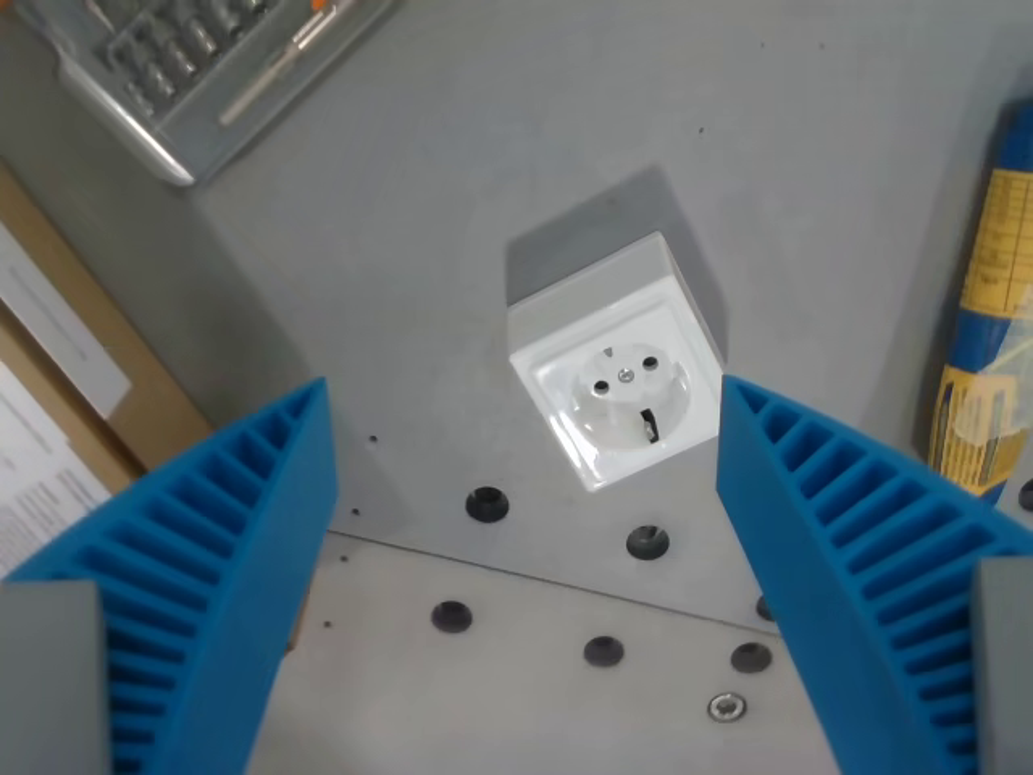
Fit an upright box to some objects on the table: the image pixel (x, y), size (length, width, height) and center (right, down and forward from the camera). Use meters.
white power socket: [617, 356], [0.063, 0.062, 0.050], [0.038, -0.011, 0.348] m

